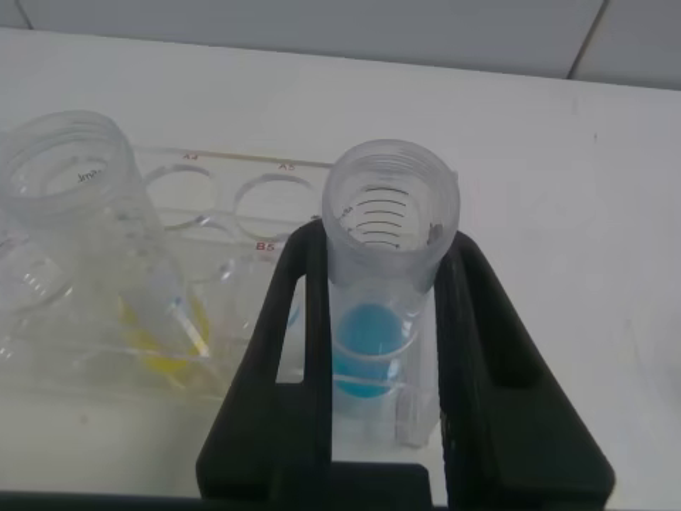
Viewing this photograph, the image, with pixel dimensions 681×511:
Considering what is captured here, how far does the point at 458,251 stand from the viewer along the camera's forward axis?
0.364 ft

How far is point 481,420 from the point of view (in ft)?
0.242

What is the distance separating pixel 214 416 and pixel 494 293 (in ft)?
0.450

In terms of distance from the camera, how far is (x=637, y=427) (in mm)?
189

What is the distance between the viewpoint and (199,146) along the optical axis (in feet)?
0.923

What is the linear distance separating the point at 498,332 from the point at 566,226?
0.186m

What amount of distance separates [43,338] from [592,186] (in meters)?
0.297

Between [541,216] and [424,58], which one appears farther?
[424,58]

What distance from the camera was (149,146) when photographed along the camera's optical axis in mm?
282

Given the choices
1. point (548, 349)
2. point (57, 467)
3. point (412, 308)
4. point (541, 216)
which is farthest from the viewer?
point (541, 216)

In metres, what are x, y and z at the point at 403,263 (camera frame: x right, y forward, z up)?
(0.014, 0.105, -0.002)

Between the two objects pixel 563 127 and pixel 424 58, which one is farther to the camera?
pixel 424 58

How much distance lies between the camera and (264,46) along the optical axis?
0.336 meters

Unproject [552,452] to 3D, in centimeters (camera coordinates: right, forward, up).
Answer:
(3.2, 6.8, -3.0)

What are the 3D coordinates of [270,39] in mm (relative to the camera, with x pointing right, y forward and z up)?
(-50, 331, 155)

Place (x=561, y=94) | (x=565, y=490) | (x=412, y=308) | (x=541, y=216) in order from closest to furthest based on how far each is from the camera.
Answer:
(x=565, y=490) < (x=412, y=308) < (x=541, y=216) < (x=561, y=94)

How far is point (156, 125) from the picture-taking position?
0.961ft

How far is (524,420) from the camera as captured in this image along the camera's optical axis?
7.3cm

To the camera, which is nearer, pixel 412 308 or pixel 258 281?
pixel 412 308

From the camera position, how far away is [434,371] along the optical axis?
200mm

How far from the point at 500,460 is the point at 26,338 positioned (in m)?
0.216

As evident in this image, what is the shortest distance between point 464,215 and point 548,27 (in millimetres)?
151

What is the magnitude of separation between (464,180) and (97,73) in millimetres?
263
